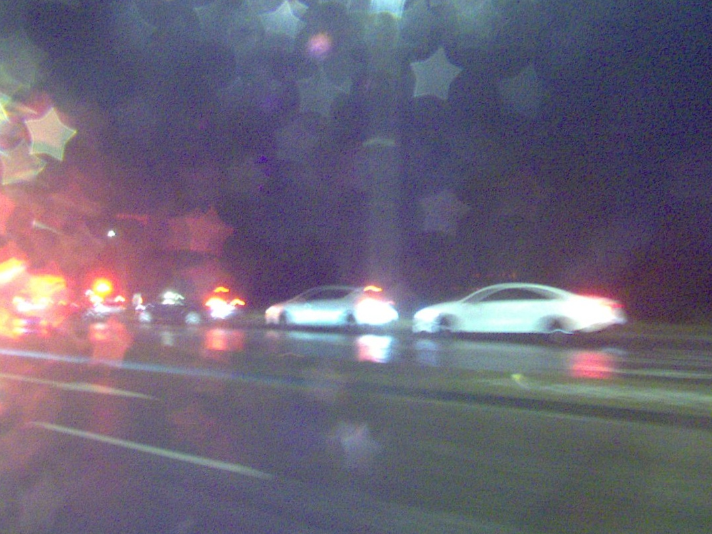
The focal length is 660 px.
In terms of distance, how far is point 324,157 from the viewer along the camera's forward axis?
38236mm

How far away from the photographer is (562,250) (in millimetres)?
34735

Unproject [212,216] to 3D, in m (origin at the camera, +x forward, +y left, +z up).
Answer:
(45.23, 10.00, 3.38)

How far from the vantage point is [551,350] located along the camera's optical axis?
16.6 meters

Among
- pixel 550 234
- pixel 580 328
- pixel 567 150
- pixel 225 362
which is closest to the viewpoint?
pixel 225 362

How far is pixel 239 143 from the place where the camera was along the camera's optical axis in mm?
44698

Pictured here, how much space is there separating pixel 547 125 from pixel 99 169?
23.3m

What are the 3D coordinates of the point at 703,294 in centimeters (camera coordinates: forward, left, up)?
(4109, -1911, -150)

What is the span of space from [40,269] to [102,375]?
180 ft

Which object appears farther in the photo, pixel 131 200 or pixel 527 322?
pixel 131 200

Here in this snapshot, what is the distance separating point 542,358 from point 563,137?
17039mm

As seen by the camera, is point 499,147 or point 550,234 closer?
point 499,147

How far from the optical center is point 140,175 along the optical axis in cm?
3671

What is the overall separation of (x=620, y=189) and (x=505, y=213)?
6361mm

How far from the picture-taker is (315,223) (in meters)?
37.3

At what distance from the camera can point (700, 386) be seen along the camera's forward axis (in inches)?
317

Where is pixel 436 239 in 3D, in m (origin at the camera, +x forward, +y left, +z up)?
(35.90, -4.08, 1.39)

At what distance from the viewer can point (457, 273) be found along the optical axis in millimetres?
34354

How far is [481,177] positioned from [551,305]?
51.6 ft

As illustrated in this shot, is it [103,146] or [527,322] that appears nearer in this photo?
[527,322]

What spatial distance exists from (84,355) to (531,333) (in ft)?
34.5

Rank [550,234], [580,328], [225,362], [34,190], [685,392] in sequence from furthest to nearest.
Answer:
[34,190] → [550,234] → [580,328] → [225,362] → [685,392]

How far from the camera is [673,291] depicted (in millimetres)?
43287
